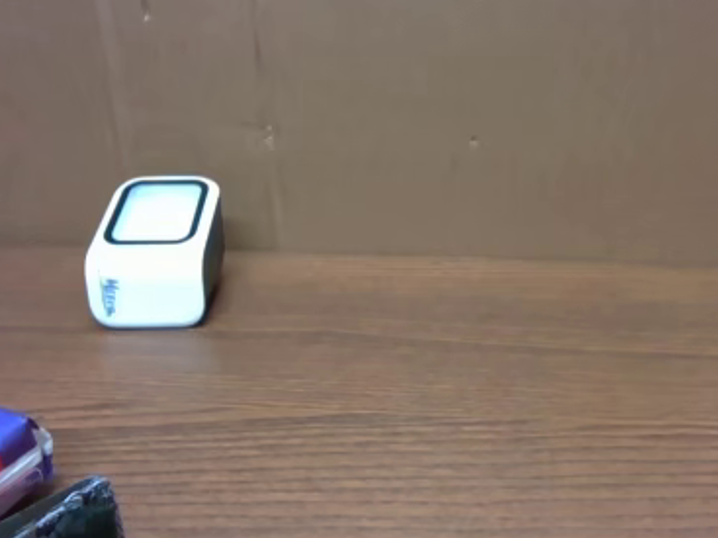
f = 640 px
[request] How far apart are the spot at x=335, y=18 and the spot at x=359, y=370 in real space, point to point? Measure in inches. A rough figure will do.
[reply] 12 in.
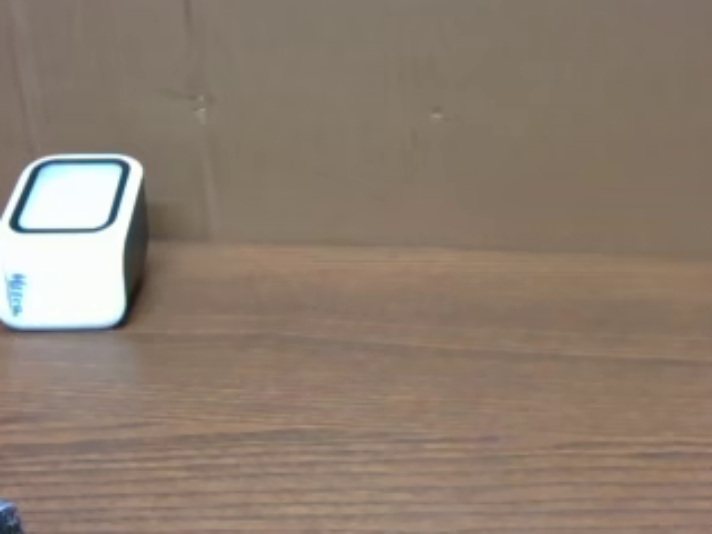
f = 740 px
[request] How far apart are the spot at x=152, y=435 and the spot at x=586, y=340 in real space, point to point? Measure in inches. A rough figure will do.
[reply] 11 in.
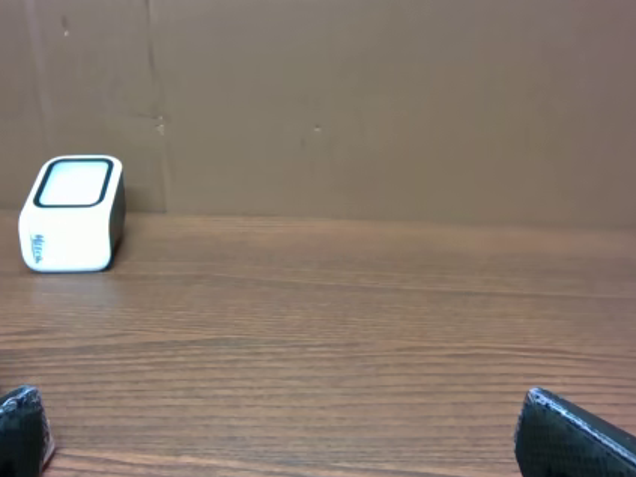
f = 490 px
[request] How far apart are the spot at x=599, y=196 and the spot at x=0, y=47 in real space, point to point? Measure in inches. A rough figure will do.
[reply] 30 in.
